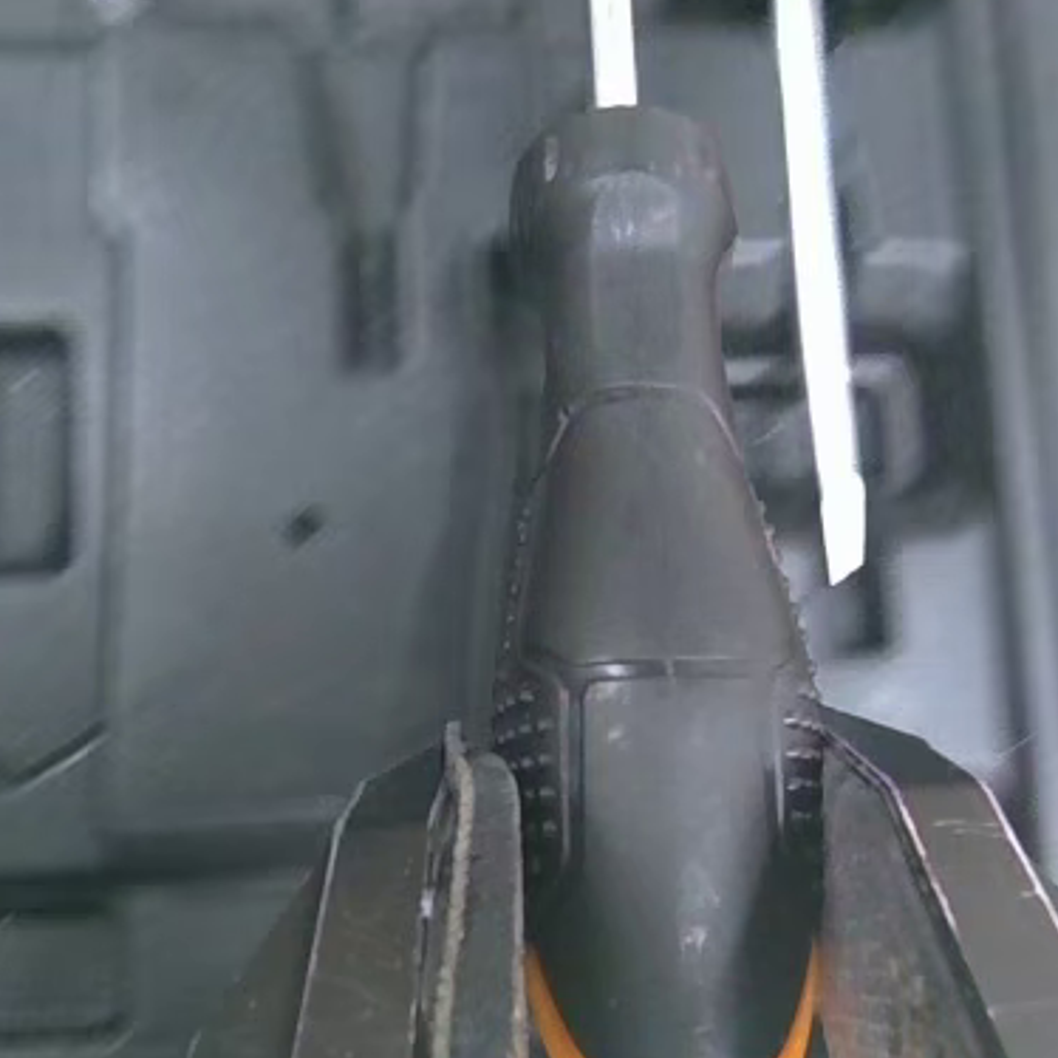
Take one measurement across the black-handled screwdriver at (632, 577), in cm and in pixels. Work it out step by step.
Physical span ≈ 2.1 cm
Endpoints: (516, 586), (775, 567)
Span in pixels = √((775 - 516)² + (586 - 567)²) = 260 px
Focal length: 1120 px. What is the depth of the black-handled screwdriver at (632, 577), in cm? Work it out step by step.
Distance from the camera = focal length · physical span / span in pixels = 1120 · 2.1 / 260 = 9.0 cm
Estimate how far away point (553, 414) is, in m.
0.097
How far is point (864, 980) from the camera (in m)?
0.076
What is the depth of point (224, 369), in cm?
12.3
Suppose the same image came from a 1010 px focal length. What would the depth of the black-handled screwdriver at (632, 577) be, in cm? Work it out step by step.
Distance from the camera = focal length · physical span / span in pixels = 1010 · 2.1 / 260 = 8.2 cm
